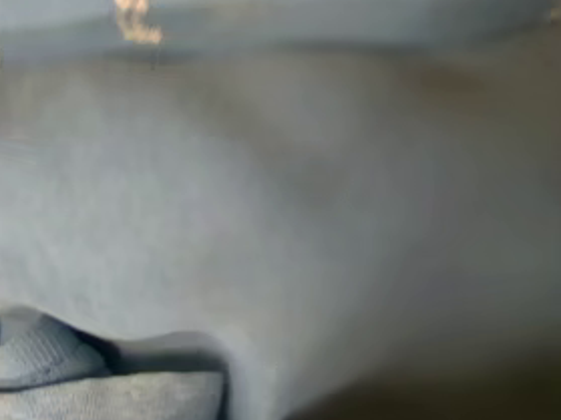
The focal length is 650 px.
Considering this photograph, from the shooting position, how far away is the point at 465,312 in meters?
0.082

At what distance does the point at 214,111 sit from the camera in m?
0.089

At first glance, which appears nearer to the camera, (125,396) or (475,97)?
(475,97)

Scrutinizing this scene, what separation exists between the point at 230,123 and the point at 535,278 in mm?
43

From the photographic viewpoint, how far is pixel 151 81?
0.096 m

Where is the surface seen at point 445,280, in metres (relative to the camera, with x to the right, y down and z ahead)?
(0.021, 0.009, 0.081)

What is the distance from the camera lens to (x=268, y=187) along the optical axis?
85 mm

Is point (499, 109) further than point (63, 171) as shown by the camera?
No

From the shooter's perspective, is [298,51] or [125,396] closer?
[298,51]

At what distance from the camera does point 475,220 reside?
78 mm

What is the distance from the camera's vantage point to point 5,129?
0.335 ft

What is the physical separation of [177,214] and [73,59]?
35 mm

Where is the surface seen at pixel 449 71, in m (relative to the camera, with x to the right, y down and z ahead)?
(0.021, -0.017, 0.081)

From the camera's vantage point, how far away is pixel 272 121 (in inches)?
3.38

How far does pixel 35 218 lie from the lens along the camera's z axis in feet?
0.332

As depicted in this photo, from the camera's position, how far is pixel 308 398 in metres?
0.095

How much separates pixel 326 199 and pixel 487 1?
32 millimetres

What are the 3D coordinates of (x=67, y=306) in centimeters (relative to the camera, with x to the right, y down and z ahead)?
(-3.5, 1.6, 10.8)

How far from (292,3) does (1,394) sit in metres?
0.093

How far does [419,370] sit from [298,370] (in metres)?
0.018
